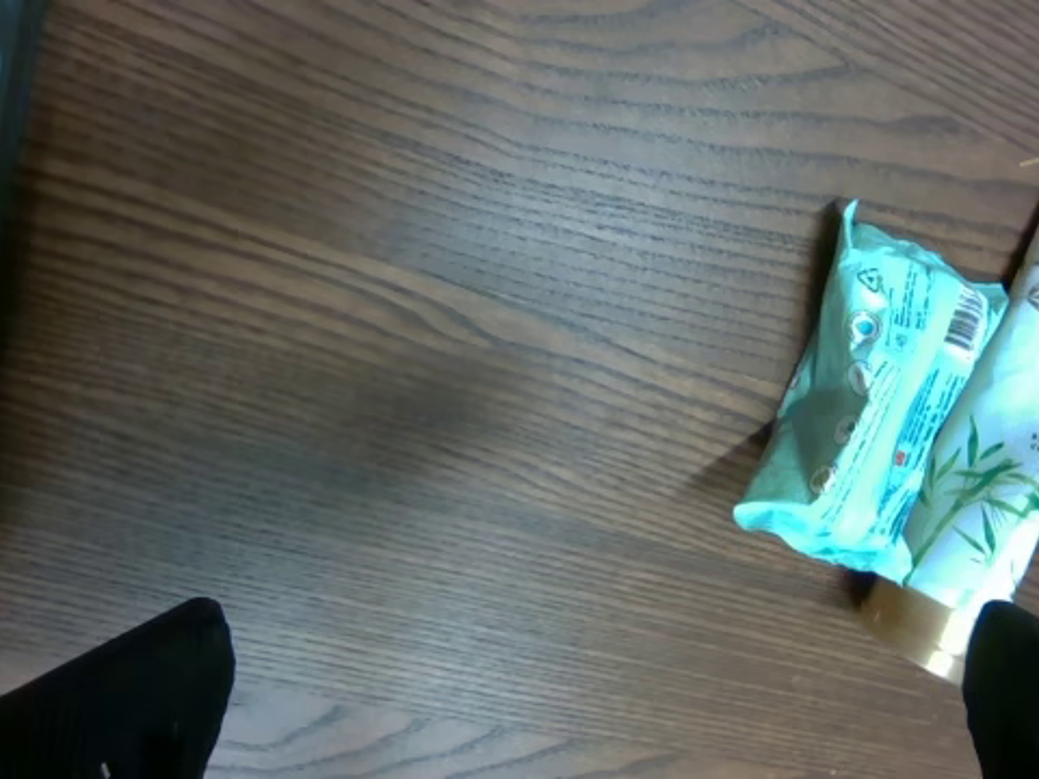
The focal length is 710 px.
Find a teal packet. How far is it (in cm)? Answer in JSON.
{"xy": [910, 321], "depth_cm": 24.6}
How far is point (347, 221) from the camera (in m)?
0.225
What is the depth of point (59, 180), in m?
0.204
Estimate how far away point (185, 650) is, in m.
0.084
